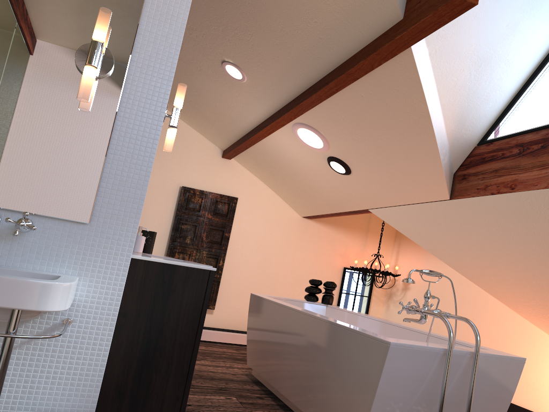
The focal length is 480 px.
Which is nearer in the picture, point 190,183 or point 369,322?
point 369,322

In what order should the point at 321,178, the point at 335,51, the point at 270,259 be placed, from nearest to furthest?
the point at 335,51 → the point at 321,178 → the point at 270,259

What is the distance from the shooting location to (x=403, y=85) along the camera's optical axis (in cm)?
262

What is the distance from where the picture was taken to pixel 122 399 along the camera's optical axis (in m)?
1.95

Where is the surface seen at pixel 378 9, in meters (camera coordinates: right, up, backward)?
(0.50, 1.03, -2.27)

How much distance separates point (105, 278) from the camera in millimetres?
1693

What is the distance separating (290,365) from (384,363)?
104 centimetres

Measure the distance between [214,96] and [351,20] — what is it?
203cm

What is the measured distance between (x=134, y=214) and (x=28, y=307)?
1.73 feet

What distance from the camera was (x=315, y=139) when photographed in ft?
12.4

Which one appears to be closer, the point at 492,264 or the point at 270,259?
the point at 492,264

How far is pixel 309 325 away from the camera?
2.90 meters

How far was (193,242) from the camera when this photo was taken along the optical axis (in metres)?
5.22

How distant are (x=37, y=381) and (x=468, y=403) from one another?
6.03 feet

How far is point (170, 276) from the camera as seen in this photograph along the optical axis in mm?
2013

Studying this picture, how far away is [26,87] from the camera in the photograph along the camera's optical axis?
1.62 meters

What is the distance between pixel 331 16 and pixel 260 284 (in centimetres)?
355

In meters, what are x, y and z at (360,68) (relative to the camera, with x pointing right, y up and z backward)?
(0.47, 0.86, -2.62)

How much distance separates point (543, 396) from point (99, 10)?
4.10 meters

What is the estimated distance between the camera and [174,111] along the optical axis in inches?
87.7

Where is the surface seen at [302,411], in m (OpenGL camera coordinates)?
(0.16, -1.11, -2.83)

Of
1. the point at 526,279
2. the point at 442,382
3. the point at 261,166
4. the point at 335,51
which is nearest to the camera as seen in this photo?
the point at 442,382

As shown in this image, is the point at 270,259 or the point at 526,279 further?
the point at 270,259
